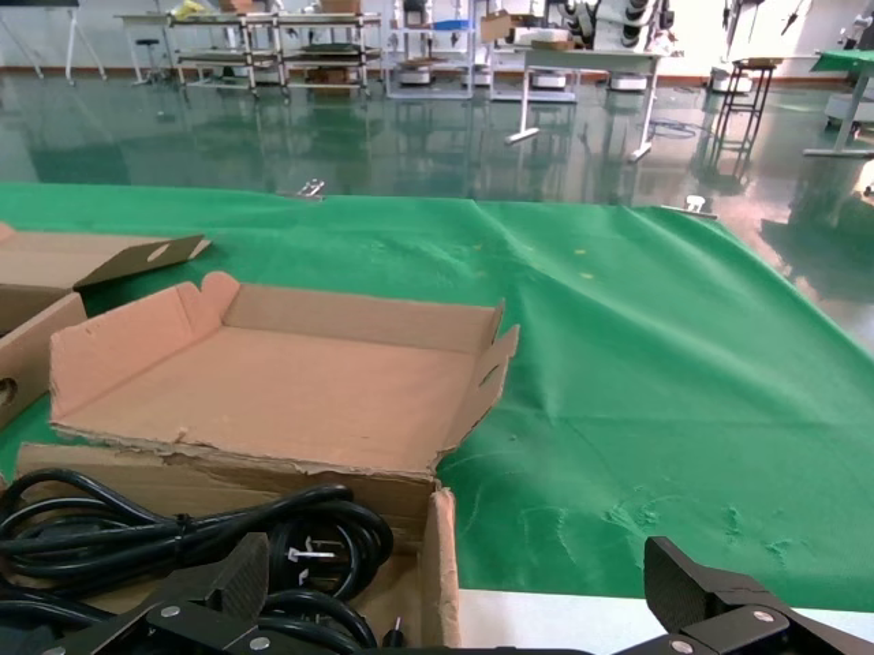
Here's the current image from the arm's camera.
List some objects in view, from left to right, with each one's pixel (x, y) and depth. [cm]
open cardboard box: [40, 272], 53.2 cm
black stool: [153, 75], 497.8 cm
open cardboard box: [226, 393], 34.5 cm
black power cable: [327, 547], 24.7 cm
metal shelf rack: [463, 63], 435.8 cm
open cardboard box: [495, 26], 294.3 cm
metal shelf rack: [497, 92], 424.5 cm
white folding table: [646, 64], 257.9 cm
black stool: [731, 107], 389.2 cm

